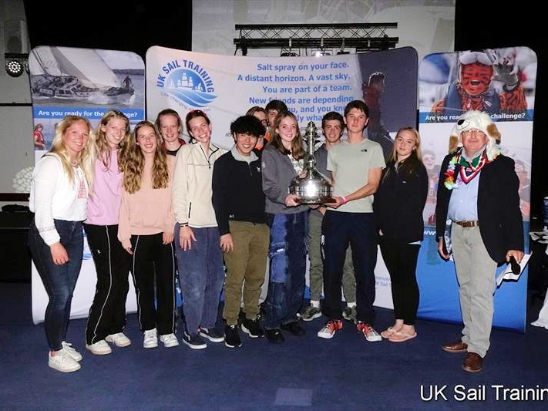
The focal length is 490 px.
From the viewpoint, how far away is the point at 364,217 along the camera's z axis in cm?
346

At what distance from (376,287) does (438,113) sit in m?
1.61

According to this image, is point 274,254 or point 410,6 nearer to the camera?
point 274,254

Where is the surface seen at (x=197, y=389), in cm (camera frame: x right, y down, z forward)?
(-43, 103, 274)

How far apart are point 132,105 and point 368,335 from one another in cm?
259

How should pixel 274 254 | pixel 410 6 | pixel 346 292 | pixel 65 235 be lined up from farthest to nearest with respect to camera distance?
pixel 410 6
pixel 346 292
pixel 274 254
pixel 65 235

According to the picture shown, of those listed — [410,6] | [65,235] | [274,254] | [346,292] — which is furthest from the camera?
[410,6]

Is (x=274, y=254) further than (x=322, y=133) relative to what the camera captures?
No

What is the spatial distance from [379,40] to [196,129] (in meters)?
5.12

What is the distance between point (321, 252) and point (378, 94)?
1.48 m

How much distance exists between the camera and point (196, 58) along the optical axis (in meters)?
4.39

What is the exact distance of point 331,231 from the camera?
138 inches

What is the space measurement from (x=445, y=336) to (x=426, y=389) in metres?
1.07

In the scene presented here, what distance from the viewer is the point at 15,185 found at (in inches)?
330

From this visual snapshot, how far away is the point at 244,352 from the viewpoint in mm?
3333

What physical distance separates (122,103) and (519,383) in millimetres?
3439

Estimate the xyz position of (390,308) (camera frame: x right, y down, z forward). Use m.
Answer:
(1.05, 0.94, 4.48)

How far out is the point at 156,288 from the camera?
3381 millimetres

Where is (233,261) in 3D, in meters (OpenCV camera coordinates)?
(-0.28, 0.38, 3.36)

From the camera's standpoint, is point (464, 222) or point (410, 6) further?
point (410, 6)

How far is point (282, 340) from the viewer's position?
349cm

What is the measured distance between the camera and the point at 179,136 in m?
3.81

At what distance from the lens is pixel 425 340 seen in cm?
361
